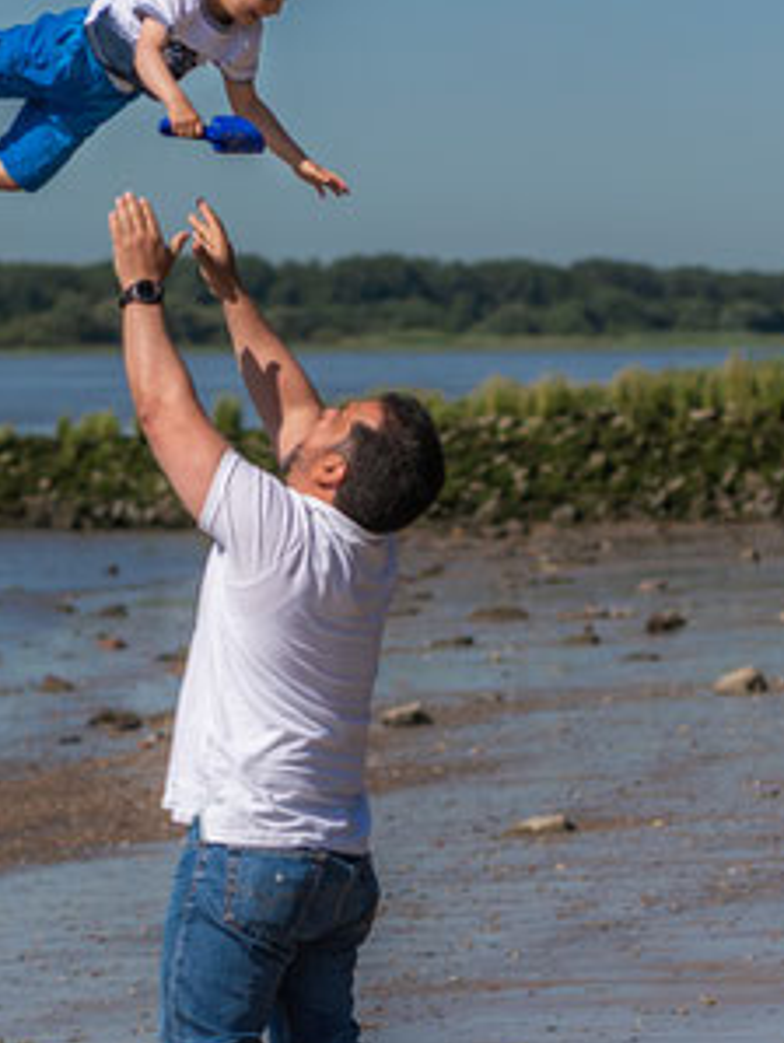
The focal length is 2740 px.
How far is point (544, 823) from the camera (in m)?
13.000
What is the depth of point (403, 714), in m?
18.070
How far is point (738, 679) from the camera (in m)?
17.781
